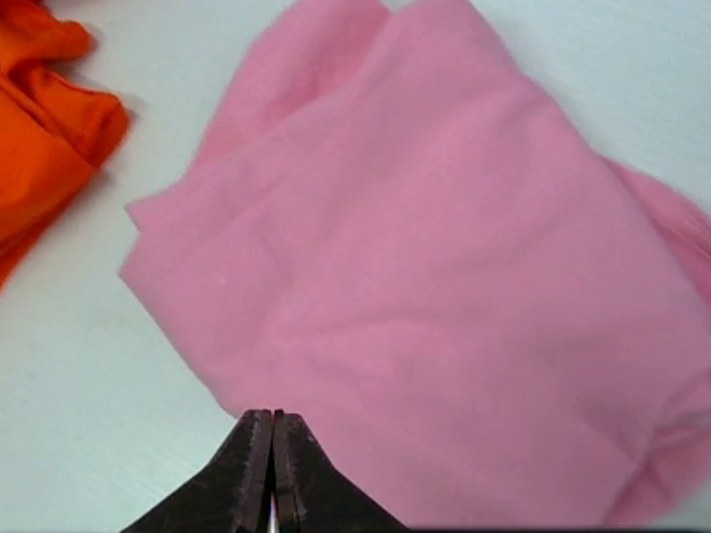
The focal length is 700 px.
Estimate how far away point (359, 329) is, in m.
0.286
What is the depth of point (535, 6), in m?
0.305
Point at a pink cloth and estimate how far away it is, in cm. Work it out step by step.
Position in the image: (509, 329)
Edge pixels: (228, 95), (675, 503)
Size in the image = sqrt((675 - 228)^2 + (503 - 95)^2) = 605 px
Actual size ≈ 24.6 cm
Distance = focal length * actual size / size in the image = 700 * 24.6 / 605 = 28.5 cm
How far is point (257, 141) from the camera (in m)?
0.305
